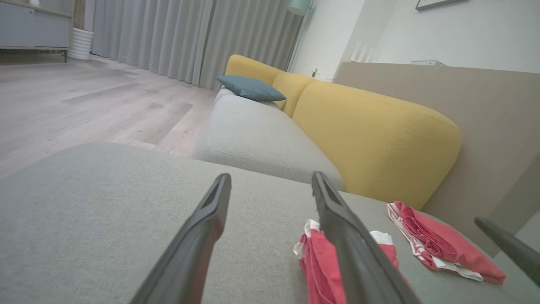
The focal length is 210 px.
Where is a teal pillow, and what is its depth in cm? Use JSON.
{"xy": [248, 88], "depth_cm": 168.0}
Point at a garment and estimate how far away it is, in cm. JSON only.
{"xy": [445, 251], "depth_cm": 37.0}
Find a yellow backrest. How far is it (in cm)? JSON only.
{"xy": [389, 140], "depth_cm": 70.7}
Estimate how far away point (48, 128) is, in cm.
100.1
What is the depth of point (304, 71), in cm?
268.9
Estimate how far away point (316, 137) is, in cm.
121.4
